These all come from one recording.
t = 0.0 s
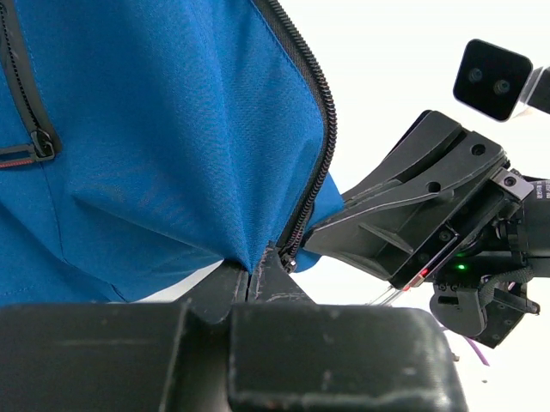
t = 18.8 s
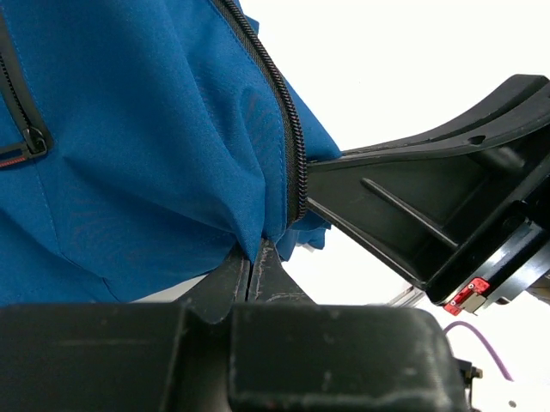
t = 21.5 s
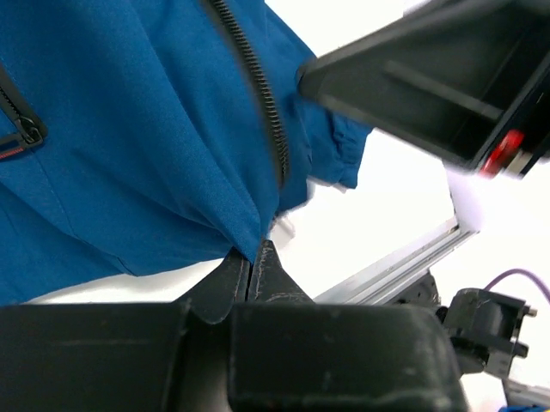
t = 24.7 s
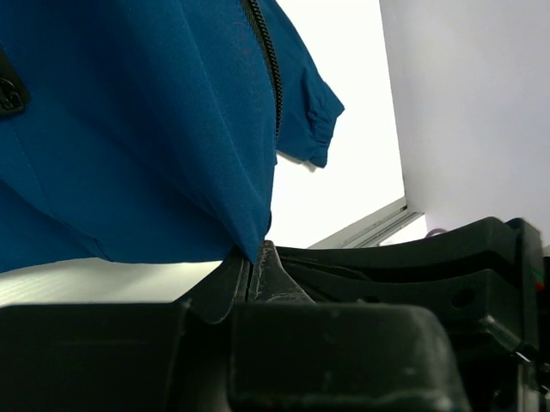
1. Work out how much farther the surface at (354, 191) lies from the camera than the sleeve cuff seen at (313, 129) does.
around 9.9 cm
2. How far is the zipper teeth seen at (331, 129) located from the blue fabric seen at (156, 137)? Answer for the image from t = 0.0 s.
around 6.5 cm
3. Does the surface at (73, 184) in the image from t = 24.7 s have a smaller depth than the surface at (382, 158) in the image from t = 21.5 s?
yes
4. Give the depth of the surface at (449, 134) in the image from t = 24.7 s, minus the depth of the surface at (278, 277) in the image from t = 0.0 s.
49.1 cm
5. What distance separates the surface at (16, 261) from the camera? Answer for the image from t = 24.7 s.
around 20.9 cm
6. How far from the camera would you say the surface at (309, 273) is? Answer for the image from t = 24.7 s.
around 14.4 cm
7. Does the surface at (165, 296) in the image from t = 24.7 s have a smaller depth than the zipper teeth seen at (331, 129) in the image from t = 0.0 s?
no
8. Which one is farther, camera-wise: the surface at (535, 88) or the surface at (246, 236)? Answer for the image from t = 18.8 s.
the surface at (535, 88)
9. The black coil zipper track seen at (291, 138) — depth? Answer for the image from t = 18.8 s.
around 13.7 cm
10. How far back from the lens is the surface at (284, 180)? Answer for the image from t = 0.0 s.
around 12.4 cm
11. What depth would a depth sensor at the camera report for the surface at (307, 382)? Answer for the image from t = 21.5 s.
around 2.7 cm
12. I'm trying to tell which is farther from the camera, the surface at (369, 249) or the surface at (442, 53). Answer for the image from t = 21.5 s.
the surface at (369, 249)
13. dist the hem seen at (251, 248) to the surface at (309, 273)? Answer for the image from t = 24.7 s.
around 3.8 cm
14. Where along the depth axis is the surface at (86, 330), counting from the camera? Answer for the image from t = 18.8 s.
around 2.8 cm
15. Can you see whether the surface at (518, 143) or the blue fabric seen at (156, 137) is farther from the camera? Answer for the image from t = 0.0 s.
the surface at (518, 143)
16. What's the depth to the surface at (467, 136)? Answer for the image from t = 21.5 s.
around 14.3 cm
